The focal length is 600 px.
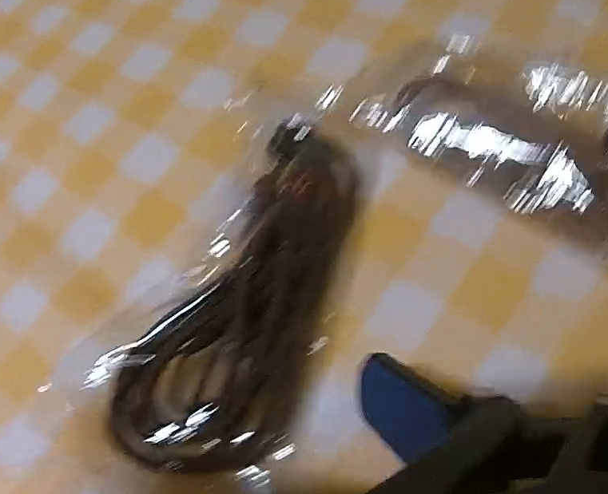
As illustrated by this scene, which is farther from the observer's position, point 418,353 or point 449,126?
point 449,126

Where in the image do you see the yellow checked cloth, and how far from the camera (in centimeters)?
(96,86), 25.5 centimeters

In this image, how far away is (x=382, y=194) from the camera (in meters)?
0.208

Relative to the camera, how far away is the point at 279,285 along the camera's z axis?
183 millimetres

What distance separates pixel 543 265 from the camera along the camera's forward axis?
0.613 ft

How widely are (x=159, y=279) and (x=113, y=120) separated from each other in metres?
0.082

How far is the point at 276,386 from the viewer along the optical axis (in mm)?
179

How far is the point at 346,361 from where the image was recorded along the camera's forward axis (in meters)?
0.185

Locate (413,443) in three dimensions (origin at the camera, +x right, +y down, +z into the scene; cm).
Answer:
(2.5, 4.2, 12.3)

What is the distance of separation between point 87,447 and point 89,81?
0.167 m

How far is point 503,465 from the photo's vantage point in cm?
8.7

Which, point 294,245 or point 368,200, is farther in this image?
point 368,200

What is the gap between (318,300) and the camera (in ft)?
0.630

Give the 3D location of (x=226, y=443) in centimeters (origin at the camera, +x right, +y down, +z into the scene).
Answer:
(-2.1, 5.9, 17.1)

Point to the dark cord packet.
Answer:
(240, 318)

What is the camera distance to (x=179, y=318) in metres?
0.176

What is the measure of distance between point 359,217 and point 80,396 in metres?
0.115

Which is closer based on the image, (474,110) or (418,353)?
(418,353)

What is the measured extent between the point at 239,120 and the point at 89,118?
0.230 ft

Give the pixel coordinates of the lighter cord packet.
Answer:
[495,150]
